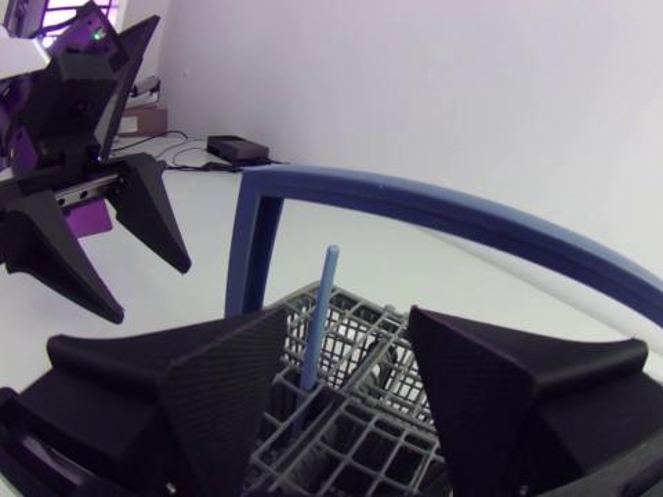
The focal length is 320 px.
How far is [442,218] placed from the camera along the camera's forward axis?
8.2 centimetres

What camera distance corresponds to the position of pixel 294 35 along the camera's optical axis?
810mm

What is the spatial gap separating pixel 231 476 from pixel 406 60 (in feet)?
2.434

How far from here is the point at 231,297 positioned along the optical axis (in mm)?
145

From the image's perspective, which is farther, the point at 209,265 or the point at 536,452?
the point at 209,265

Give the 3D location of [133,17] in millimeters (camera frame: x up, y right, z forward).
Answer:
(1702, -1549, 1521)

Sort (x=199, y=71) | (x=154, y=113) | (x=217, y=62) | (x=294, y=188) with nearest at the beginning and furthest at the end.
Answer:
1. (x=294, y=188)
2. (x=217, y=62)
3. (x=199, y=71)
4. (x=154, y=113)

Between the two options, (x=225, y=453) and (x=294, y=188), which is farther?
(x=294, y=188)

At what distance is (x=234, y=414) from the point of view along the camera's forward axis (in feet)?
0.245

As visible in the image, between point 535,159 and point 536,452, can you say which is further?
point 535,159

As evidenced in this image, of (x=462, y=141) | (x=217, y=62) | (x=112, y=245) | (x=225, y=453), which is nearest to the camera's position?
(x=225, y=453)

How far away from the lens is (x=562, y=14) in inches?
13.11

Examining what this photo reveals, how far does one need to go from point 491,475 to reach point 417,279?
1.430ft

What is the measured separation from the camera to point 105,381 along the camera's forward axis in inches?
1.74

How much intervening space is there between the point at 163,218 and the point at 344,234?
42.9 cm

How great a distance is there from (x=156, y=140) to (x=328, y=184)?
1323 mm

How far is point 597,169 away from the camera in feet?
1.276

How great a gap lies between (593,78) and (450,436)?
24.07 inches

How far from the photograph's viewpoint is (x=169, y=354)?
55 millimetres

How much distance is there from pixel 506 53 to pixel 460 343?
0.616 meters

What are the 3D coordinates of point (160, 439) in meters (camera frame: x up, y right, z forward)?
(-0.034, -0.031, 0.042)

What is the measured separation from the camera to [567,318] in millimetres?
420

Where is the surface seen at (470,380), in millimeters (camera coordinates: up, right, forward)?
(-34, 34, 69)
